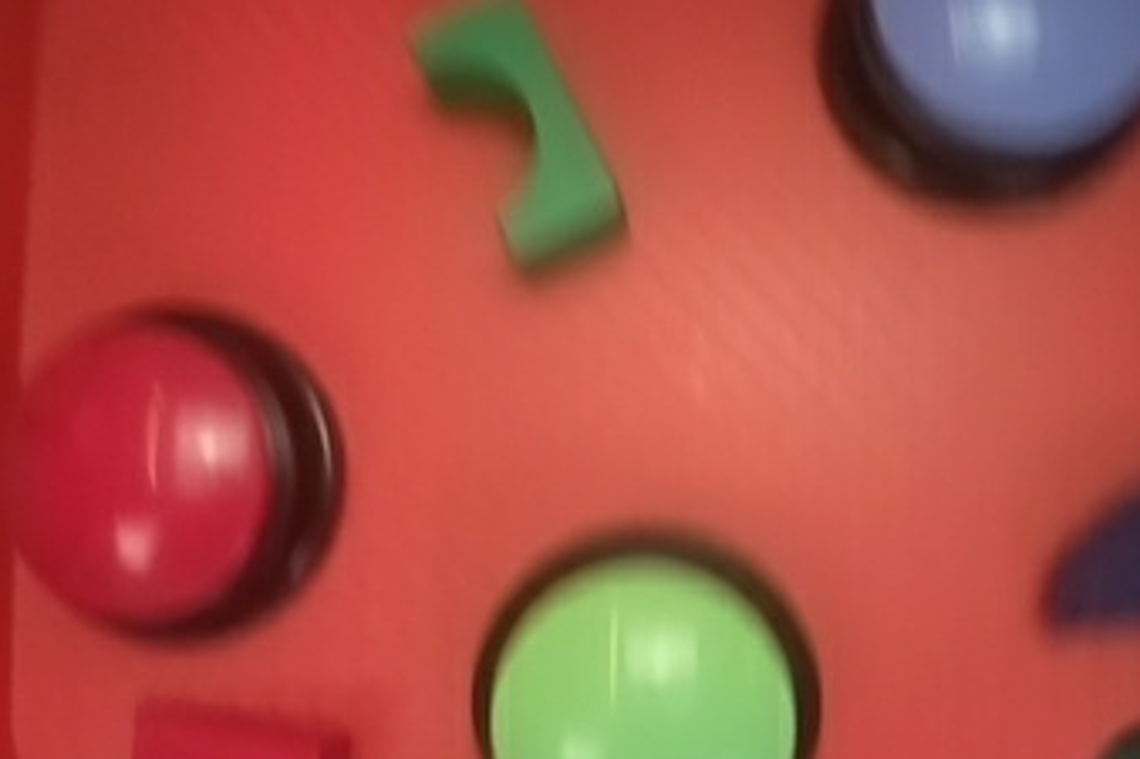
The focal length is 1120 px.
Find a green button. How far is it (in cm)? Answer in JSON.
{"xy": [642, 710], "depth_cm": 25.7}
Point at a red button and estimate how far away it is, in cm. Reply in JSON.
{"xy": [139, 463], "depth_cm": 26.3}
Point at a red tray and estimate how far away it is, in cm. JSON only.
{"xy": [868, 389], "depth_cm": 28.8}
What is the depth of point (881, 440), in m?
0.29
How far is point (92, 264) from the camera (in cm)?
30.2
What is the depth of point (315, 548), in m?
0.29
